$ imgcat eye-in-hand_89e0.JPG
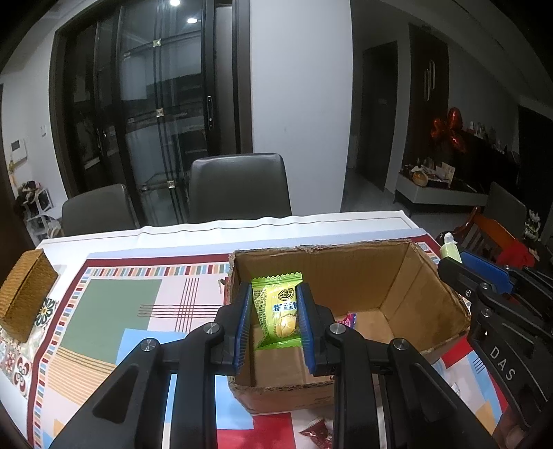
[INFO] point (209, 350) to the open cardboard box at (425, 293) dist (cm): 26
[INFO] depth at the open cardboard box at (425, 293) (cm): 21
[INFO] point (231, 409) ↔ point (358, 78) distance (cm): 378
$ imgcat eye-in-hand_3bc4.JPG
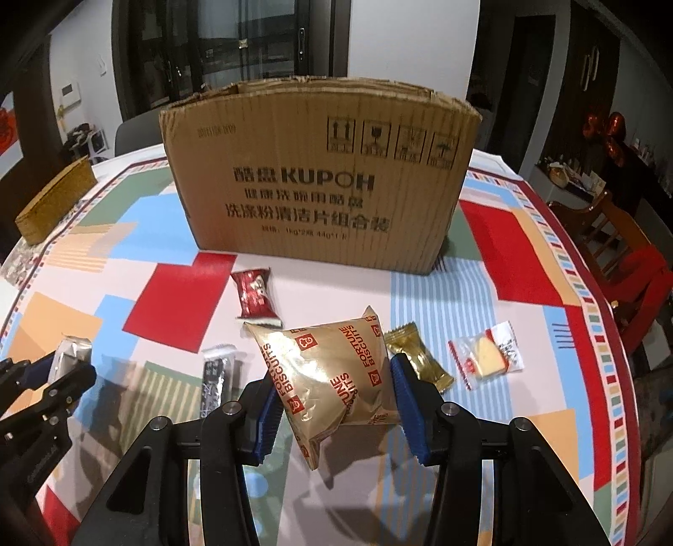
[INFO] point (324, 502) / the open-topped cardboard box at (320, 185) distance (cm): 21
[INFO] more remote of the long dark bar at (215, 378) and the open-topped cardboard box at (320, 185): open-topped cardboard box
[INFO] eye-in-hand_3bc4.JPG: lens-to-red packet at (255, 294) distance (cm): 19
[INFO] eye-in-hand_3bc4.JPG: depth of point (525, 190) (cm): 40
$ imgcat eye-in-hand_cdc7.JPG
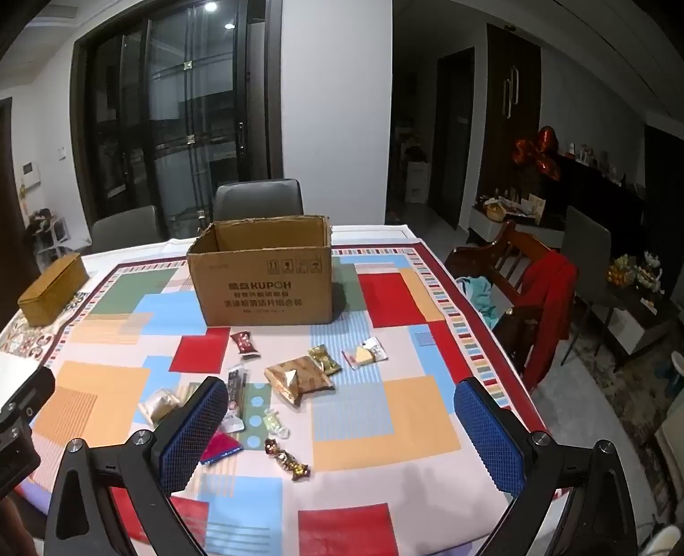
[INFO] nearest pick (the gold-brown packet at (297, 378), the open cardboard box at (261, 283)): gold-brown packet
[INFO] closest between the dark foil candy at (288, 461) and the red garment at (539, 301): dark foil candy
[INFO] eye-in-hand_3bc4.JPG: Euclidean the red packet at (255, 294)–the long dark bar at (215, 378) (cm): 7
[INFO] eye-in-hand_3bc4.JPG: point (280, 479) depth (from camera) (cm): 12
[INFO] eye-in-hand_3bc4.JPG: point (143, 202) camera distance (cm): 32
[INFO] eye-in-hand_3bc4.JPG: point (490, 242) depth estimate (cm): 27
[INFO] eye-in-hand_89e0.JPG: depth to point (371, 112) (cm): 252
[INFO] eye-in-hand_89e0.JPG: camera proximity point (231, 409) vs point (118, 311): point (231, 409)
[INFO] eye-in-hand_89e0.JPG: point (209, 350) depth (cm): 7
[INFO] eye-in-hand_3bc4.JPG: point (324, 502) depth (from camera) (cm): 12
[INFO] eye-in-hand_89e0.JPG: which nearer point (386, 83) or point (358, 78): point (386, 83)
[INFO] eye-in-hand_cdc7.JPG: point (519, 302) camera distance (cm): 69
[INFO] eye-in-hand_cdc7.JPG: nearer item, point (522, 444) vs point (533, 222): point (522, 444)
